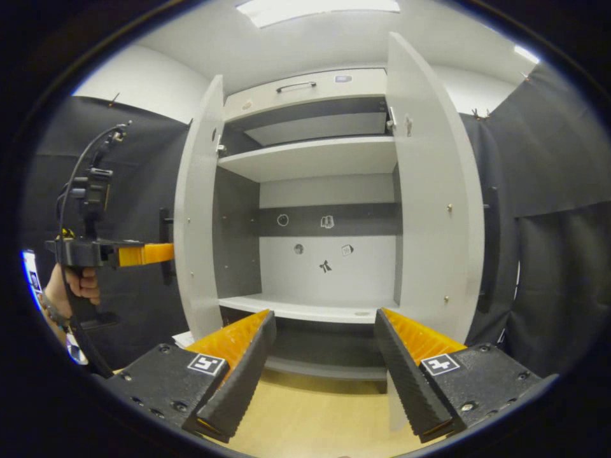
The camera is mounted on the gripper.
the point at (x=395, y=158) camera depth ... 476 millimetres
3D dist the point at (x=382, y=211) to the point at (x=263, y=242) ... 457 millimetres
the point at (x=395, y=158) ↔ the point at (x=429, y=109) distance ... 339 millimetres
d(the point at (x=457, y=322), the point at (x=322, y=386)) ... 599 millimetres
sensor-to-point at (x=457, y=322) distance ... 118 millimetres
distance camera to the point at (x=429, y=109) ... 158 millimetres
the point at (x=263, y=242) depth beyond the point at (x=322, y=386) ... 315 millimetres
